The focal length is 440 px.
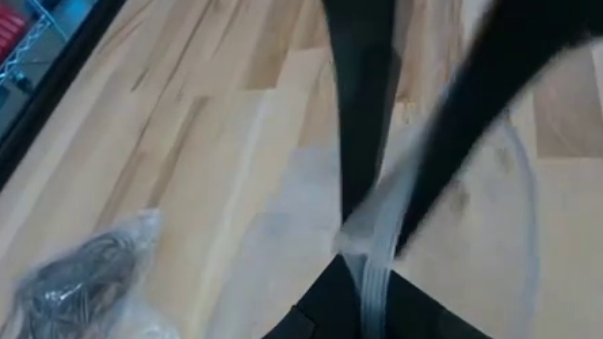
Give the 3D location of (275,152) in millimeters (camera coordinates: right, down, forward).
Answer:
(-22, -14, 375)

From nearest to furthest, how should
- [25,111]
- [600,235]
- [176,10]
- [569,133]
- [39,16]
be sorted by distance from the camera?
[600,235], [569,133], [25,111], [176,10], [39,16]

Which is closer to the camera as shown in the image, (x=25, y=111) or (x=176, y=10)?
(x=25, y=111)

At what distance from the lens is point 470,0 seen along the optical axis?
0.42 m

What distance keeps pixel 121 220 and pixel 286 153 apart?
0.507 feet

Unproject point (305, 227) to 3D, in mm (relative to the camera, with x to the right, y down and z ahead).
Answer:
(3, 42, 321)

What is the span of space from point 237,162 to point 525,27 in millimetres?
310

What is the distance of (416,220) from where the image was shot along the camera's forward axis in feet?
0.36

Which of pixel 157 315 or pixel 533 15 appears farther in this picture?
pixel 157 315

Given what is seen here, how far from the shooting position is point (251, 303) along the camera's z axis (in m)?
0.30

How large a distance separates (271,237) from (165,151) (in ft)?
0.51

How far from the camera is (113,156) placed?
0.43 metres

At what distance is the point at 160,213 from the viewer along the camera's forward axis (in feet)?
1.22

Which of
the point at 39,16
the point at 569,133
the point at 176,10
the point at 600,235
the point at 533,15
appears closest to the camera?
the point at 533,15

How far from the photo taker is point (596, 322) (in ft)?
0.75

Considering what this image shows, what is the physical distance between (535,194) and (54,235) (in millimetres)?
393

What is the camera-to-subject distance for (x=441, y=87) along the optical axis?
1.193 ft

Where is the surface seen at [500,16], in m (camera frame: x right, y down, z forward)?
(0.040, -0.031, 0.089)

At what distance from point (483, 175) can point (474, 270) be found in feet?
0.24

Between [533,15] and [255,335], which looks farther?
[255,335]

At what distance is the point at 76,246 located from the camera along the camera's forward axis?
0.38 meters

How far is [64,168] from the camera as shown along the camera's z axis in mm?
447

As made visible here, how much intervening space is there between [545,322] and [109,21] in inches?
23.99
